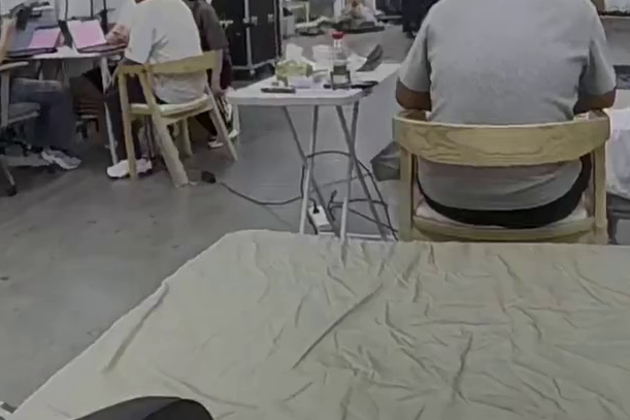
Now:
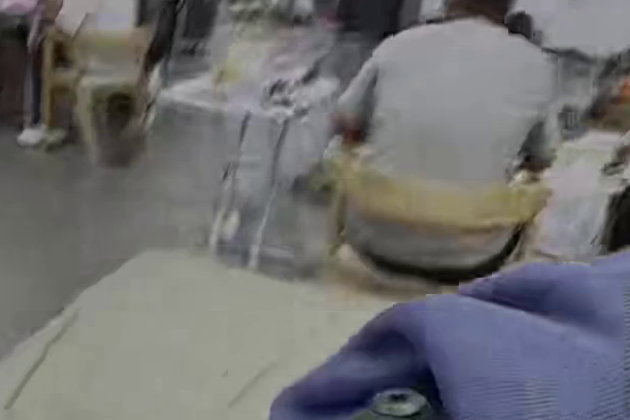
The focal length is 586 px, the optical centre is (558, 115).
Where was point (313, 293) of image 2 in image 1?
[395, 245]
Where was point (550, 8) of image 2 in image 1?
out of view
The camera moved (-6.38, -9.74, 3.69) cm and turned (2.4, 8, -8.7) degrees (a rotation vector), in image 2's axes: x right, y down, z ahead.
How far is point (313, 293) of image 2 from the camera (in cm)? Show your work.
Match in image 1: (395, 245)
Lens distortion: too large to triangulate
Estimated depth ≈ 107.7 cm
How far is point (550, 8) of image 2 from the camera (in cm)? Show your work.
Match in image 1: out of view, so can't triangulate
Estimated depth ≈ 663.0 cm
